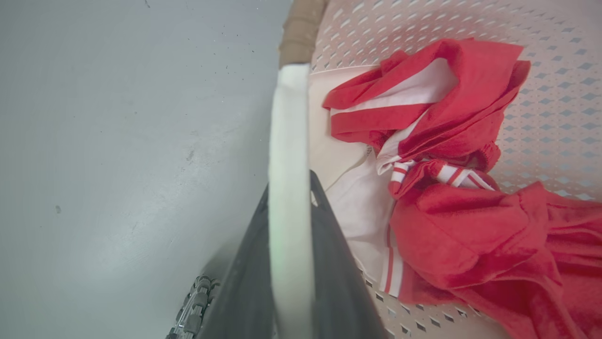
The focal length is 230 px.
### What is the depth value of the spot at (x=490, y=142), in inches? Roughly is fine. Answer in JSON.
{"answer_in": 8}

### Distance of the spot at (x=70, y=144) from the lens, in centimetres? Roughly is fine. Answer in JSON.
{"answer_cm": 41}

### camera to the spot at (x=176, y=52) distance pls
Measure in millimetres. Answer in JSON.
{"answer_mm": 427}

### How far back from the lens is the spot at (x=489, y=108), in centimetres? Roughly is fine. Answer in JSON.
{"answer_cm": 19}

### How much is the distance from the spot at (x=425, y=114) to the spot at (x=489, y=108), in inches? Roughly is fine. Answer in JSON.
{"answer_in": 2}

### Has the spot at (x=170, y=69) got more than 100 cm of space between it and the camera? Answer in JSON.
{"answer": false}

